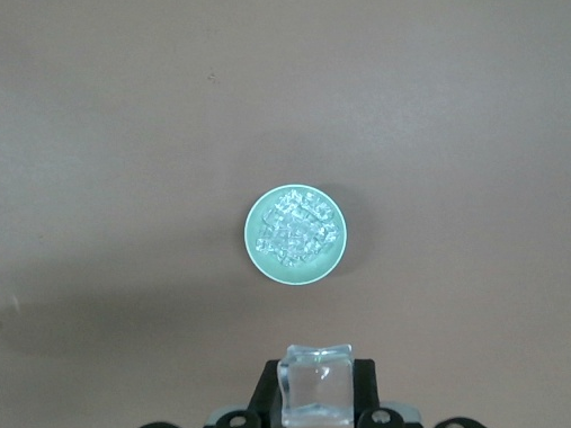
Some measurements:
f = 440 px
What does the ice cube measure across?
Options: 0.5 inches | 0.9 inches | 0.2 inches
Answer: 0.9 inches
